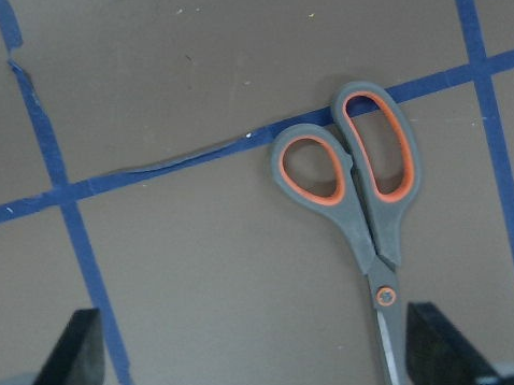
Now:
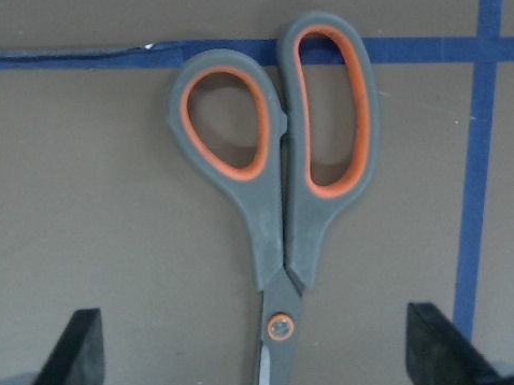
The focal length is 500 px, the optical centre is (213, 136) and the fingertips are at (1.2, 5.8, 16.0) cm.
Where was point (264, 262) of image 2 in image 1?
[362, 255]
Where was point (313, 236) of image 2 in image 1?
[391, 229]
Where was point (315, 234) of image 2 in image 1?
[392, 228]
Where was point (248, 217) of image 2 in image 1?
[343, 228]
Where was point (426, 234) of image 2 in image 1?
[474, 207]
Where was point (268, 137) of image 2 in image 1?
[341, 172]
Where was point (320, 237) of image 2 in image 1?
[397, 228]
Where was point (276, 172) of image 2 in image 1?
[354, 193]
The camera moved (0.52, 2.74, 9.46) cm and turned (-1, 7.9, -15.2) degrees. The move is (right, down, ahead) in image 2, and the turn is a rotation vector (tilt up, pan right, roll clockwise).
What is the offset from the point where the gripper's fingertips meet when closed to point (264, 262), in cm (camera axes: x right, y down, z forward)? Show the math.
In image 1: (362, 255)
Lens distortion: small
Corrected for the turn = (362, 255) rotated by (1, -7.9, 15.2) degrees = (256, 268)
Shift in x = 256 - 264 = -8 px, too small to triangulate
Estimated depth ~ 19.1 cm
Right of the camera = (x - centre x) * depth / focal length = (264 - 213) * 19.1 / 500 = 1.9 cm
Down from the camera = (y - centre y) * depth / focal length = (262 - 136) * 19.1 / 500 = 4.8 cm
From the fingertips = (right, down, depth) - fingertips = (1.9, 4.8, 19.1) - (1.2, 5.8, 16.0) = (0.7, -1.0, 3.1) cm
Between the fingers? no
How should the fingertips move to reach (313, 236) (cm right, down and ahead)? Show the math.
In image 1: (391, 229)
Lens distortion: small
Corrected for the turn = (391, 229) rotated by (1, -7.9, 15.2) degrees = (289, 250)
Shift in x = 289 - 313 = -24 px
Pixels from centre = 289 - 213 = 76 px
Depth = (focal length * move right - pixels from centre * move ahead) / shift = (500 * 0.52 - 76 * 9.46) / (-24) = (260 - 718.96) / (-24) = -458.96 / (-24) = 19.1 cm
Right of the camera = (x - centre x) * depth / focal length = (313 - 213) * 19.1 / 500 = 3.8 cm
Down from the camera = (y - centre y) * depth / focal length = (236 - 136) * 19.1 / 500 = 3.8 cm
From the fingertips = (right, down, depth) - fingertips = (3.8, 3.8, 19.1) - (1.2, 5.8, 16.0) = (2.6, -2.0, 3.1) cm
Between the fingers? no
